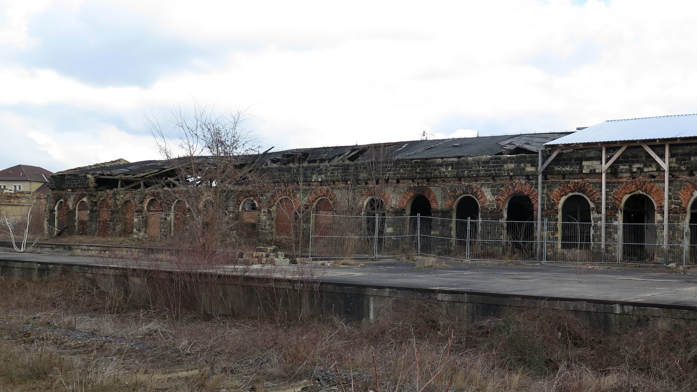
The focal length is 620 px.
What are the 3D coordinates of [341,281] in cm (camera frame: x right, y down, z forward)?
(-14, 162, 1178)

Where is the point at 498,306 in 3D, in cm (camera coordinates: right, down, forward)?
(221, 164, 912)

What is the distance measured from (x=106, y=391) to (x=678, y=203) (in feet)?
56.2

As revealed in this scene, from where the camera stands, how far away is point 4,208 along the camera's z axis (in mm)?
44440

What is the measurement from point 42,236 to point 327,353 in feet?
97.6

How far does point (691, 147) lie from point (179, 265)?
49.1ft

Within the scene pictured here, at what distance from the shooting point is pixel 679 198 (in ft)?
60.0

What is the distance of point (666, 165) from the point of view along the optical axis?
18.3 metres

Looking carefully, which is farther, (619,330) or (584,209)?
(584,209)

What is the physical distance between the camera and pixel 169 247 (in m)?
13.7

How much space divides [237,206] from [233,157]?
4508 mm

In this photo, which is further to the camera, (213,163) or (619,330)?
(213,163)

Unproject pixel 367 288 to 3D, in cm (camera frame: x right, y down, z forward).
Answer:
(33, 157, 1048)

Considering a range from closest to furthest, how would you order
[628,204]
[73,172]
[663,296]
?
[663,296] → [628,204] → [73,172]

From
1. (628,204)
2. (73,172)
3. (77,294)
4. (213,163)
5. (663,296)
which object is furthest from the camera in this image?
(73,172)

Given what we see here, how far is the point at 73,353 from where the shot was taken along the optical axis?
8706 mm

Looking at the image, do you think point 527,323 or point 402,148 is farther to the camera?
point 402,148

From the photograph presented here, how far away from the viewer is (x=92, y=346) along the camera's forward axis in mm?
9253

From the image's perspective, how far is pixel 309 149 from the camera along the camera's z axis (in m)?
28.8

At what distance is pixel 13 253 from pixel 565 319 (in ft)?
62.5

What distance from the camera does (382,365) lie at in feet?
25.3

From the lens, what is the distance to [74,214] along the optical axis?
3211cm

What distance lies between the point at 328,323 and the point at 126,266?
202 inches
